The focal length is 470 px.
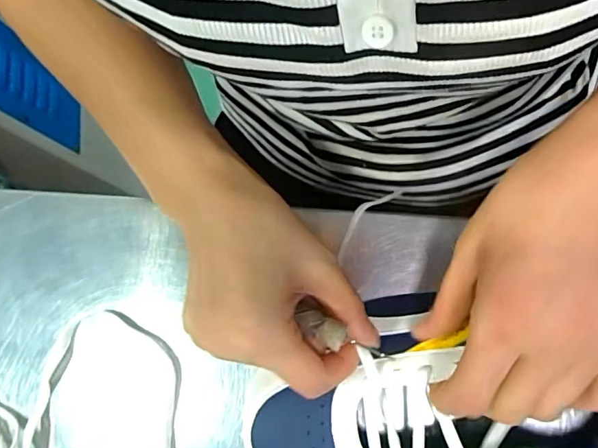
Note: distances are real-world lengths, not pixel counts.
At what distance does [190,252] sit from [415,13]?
0.16 metres

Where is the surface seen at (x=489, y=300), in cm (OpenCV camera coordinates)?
(7.9, 3.2, 18.4)

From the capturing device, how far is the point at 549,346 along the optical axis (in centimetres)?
17.3

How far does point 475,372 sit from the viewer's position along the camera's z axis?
18.5cm

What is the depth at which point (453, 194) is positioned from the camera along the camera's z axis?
14.44 inches

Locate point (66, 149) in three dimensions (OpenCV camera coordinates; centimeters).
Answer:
(-37.6, -12.5, 87.4)

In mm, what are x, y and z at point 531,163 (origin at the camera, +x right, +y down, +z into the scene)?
(104, -27, 195)

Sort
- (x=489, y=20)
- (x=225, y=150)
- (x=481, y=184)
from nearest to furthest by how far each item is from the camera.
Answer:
(x=489, y=20), (x=225, y=150), (x=481, y=184)

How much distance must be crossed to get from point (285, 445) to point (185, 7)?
0.720ft

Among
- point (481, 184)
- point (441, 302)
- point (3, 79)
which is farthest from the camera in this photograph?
point (3, 79)

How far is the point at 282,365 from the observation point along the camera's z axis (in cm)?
22.2

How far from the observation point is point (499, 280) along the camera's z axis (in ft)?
0.60

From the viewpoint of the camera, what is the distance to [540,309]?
0.17 m

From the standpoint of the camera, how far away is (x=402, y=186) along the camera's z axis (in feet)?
1.18

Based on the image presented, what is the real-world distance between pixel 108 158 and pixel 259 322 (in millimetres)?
838

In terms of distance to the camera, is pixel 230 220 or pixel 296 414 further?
pixel 296 414

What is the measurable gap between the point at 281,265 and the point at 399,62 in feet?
0.36

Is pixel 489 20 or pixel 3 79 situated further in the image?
pixel 3 79

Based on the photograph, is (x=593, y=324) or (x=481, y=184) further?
(x=481, y=184)

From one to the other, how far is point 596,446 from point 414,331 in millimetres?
139

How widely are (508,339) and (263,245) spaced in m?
0.12

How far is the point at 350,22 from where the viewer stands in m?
0.17

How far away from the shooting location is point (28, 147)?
82.1 cm
